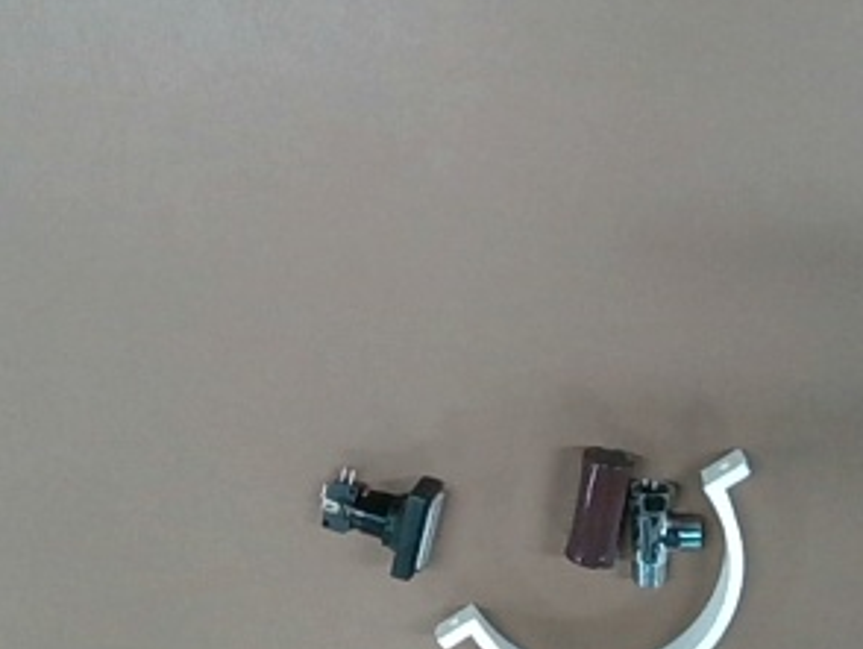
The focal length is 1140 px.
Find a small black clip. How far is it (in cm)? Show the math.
Position in the image: (388, 512)
Edges: (322, 513), (435, 531)
Size in the image = √((435 - 322)² + (531 - 513)²) = 114 px
True size ≈ 6.4 cm
Depth = focal length × true size / size in the image = 1140 × 6.4 / 114 = 64.0 cm
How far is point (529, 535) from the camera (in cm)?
64.4
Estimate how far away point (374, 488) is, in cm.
64.1
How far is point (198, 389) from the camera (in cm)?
63.3
